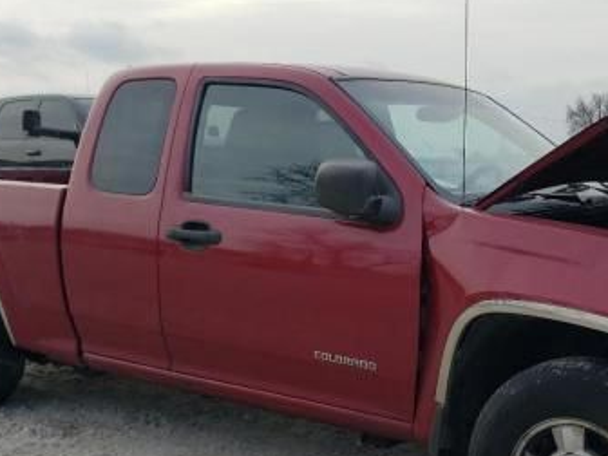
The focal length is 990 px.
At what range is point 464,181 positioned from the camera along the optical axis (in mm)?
3965

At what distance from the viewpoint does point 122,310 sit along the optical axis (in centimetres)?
462

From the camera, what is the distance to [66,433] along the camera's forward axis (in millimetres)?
5139

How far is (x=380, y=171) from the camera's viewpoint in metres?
3.80

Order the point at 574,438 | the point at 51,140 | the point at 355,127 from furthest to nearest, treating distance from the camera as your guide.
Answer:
1. the point at 51,140
2. the point at 355,127
3. the point at 574,438

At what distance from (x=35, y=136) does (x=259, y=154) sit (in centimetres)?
875

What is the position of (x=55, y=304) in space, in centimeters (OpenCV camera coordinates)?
(-121, 38, 495)

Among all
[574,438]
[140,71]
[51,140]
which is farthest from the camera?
[51,140]

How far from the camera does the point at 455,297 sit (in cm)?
353

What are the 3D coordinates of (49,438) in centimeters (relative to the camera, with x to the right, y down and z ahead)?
(-128, 107, 506)

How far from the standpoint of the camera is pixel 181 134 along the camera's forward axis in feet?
14.7

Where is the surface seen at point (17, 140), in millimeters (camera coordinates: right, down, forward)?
(-3565, -1079, 12813)

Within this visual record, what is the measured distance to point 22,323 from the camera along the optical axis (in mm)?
5162

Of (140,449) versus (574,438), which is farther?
(140,449)

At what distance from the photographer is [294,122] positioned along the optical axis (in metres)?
4.21

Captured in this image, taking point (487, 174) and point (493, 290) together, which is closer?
point (493, 290)

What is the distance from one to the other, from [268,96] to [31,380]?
2850mm

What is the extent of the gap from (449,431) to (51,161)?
9.20m

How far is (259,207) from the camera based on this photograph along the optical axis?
4143 millimetres

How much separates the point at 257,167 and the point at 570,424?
68.1 inches

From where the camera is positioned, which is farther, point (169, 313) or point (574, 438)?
point (169, 313)

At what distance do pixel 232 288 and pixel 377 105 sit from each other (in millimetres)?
963

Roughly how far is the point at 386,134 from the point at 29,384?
10.6 ft
